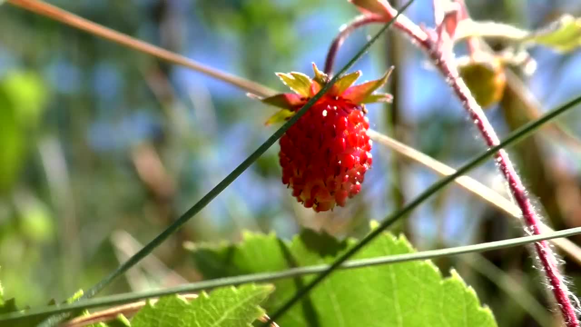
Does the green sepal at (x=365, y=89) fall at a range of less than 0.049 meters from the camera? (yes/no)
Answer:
no
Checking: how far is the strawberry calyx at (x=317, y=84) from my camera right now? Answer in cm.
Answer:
9.9
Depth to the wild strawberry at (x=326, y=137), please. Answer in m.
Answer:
0.098
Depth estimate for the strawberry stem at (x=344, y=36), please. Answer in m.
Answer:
0.102
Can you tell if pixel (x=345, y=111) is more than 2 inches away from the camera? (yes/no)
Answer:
yes
